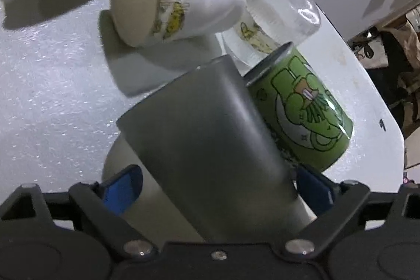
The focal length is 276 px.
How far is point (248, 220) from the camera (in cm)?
11.2
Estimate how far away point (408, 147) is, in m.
1.672
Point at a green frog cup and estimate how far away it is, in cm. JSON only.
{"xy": [304, 109], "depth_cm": 17.2}
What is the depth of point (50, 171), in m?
0.126
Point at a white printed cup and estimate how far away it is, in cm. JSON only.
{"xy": [178, 6], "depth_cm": 16.1}
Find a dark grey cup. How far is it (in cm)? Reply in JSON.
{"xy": [212, 139], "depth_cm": 10.9}
